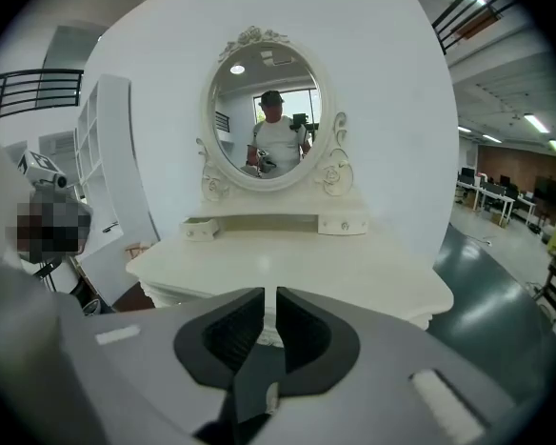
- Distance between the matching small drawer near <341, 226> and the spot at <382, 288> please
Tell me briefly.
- They're about 0.25m apart.
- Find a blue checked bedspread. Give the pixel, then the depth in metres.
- I don't see a blue checked bedspread.
